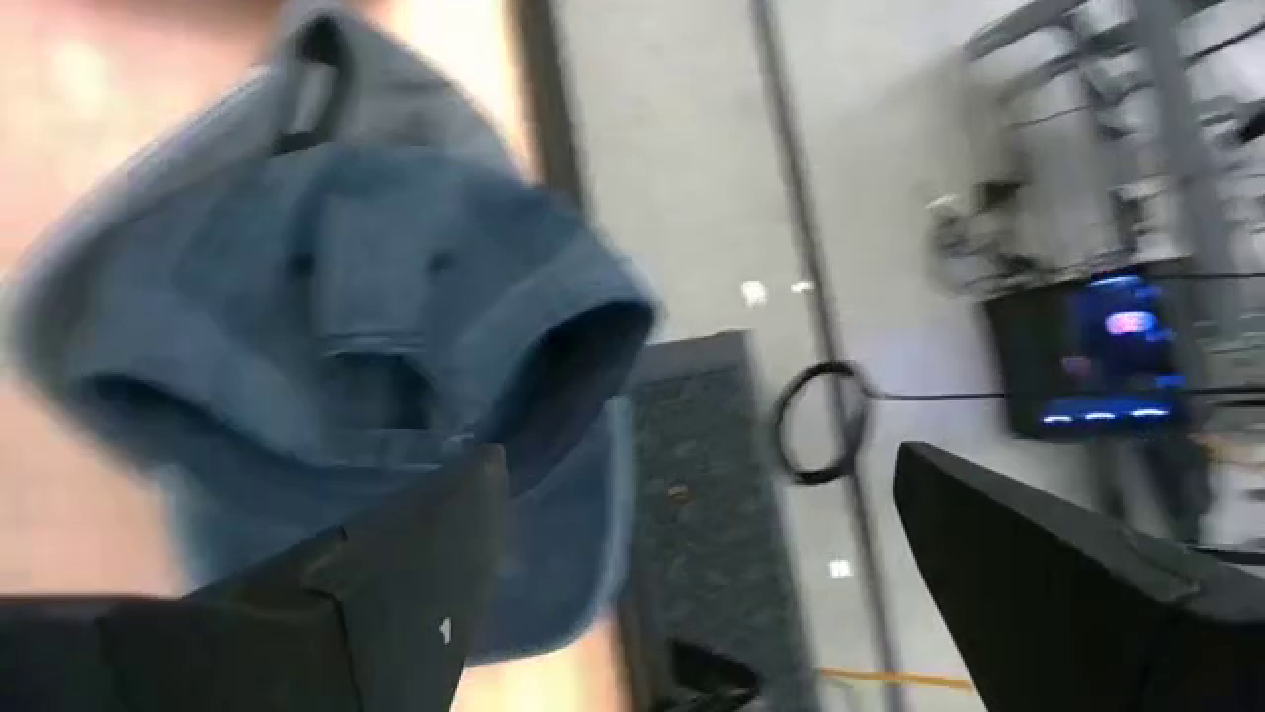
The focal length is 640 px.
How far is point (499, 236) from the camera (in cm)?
25.5
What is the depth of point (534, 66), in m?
0.36
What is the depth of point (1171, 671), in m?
0.06
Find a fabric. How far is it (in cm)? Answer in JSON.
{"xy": [331, 309], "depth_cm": 24.3}
